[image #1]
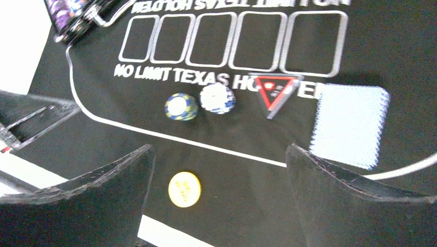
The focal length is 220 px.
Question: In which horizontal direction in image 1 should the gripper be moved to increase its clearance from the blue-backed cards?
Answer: Left

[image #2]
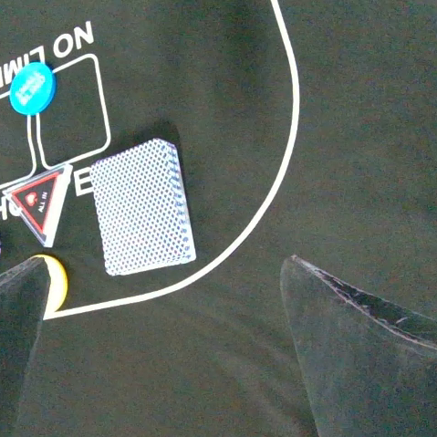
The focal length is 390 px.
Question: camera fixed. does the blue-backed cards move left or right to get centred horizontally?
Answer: Right

